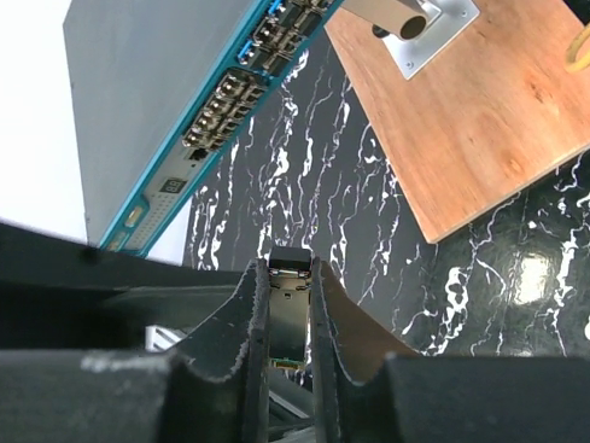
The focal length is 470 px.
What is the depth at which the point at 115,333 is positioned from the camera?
196 mm

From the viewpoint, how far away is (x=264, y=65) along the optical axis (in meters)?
0.248

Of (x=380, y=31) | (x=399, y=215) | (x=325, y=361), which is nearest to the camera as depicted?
(x=325, y=361)

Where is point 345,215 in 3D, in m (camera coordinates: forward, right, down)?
(0.594, 0.063, -0.008)

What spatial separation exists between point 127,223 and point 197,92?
5.14 inches

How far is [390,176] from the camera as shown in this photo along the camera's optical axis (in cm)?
54.7

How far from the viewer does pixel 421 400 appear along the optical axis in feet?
0.108

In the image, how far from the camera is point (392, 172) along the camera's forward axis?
546mm

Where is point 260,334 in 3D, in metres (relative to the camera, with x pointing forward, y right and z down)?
(0.090, -0.007, 0.021)

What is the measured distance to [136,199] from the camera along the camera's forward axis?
1.066ft

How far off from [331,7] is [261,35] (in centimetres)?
3.8

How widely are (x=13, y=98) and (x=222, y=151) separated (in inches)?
21.91

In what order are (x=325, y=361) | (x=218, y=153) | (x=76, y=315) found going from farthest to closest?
1. (x=218, y=153)
2. (x=76, y=315)
3. (x=325, y=361)

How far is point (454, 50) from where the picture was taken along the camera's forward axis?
0.482 metres

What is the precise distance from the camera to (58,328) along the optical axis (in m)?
0.176

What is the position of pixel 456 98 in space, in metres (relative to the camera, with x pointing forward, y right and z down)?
(0.477, 0.165, -0.126)

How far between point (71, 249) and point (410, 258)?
40.9cm

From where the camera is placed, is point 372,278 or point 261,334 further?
point 372,278

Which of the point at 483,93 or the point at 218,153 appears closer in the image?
the point at 218,153

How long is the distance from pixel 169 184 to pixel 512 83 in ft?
1.076

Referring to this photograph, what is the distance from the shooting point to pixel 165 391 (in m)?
0.036

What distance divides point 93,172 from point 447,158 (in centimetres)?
33.5

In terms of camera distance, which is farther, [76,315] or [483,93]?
[483,93]
